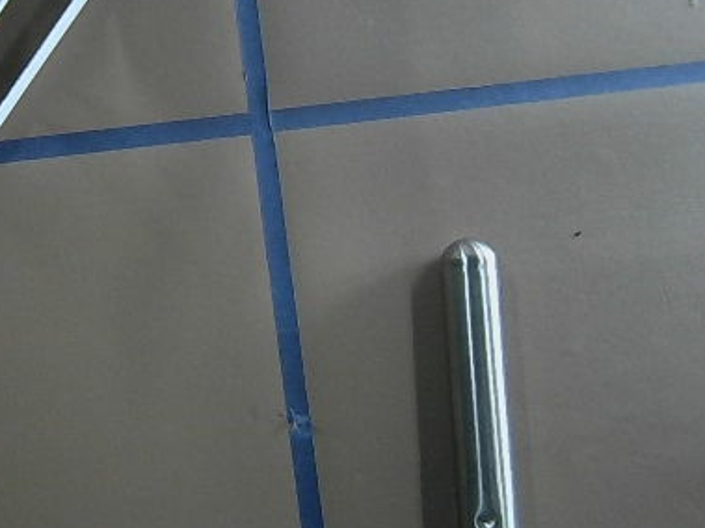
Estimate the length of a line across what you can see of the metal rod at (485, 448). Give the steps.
Real size ≈ 2.2 cm
Edges: (458, 450), (510, 447)
Apparent size = √((510 - 458)² + (450 - 447)²) = 52 px
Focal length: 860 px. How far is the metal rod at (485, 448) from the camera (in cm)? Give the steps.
Distance = focal length × real size / apparent size = 860 × 2.2 / 52 = 36.4 cm
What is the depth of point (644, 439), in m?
0.387
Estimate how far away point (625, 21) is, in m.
0.396
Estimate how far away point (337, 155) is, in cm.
38.4
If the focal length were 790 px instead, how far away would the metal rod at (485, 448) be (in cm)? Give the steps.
Distance = focal length × real size / apparent size = 790 × 2.2 / 52 = 33.4 cm
